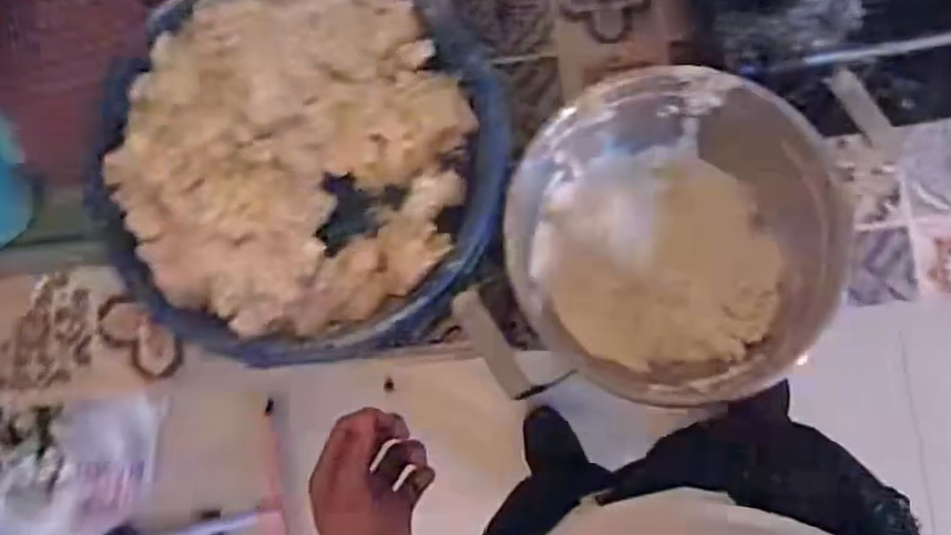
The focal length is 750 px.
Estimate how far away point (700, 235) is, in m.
0.561
